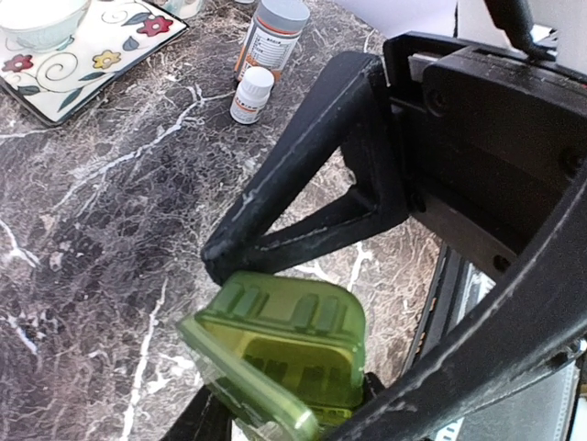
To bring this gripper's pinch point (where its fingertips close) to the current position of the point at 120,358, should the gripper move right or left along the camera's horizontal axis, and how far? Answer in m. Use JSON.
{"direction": "left", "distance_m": 0.131}

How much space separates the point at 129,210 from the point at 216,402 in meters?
0.217

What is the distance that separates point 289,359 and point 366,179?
0.071 metres

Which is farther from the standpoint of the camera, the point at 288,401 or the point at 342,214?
the point at 342,214

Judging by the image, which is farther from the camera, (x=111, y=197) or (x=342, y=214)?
(x=111, y=197)

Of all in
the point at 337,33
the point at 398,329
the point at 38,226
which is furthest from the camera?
the point at 337,33

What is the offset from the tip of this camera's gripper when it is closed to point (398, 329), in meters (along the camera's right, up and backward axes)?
(0.115, -0.058, -0.210)

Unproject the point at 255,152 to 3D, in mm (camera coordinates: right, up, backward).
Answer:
(-31, 70, -314)

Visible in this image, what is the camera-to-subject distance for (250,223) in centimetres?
8.7

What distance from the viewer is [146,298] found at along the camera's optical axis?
23.1 centimetres

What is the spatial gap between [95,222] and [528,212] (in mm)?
283

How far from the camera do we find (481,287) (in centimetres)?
36.7

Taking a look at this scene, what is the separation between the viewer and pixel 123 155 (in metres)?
0.262

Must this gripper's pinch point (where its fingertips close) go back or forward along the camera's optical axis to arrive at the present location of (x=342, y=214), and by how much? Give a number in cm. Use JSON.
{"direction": "forward", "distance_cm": 2.2}

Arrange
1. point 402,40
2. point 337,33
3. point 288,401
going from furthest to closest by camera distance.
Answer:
point 337,33, point 402,40, point 288,401

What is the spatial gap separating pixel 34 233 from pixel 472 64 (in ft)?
0.998

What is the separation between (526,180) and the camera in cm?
6.9

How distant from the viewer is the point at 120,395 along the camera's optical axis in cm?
19.6

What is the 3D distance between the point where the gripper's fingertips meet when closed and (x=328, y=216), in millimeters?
61

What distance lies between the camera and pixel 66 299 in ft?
0.672

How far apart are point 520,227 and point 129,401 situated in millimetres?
265

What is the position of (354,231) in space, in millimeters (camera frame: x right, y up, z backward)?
(25, -4, -114)

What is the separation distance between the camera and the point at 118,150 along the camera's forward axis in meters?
0.263

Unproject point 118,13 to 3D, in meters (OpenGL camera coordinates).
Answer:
(-0.215, 0.267, -0.304)

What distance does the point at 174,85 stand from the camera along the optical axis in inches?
12.11

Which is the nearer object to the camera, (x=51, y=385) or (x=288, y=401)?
(x=288, y=401)
